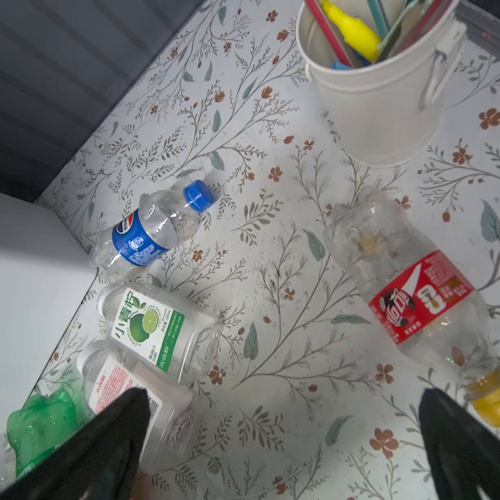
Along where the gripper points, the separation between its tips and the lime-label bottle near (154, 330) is 154 mm.
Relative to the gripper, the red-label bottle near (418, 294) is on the right.
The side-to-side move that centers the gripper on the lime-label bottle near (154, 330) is 127 mm to the left.
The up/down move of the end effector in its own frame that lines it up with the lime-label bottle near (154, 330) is 111 mm down.
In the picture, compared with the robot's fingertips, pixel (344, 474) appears lower.
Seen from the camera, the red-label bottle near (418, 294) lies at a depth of 169 mm.
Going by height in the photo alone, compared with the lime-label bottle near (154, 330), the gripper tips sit lower.
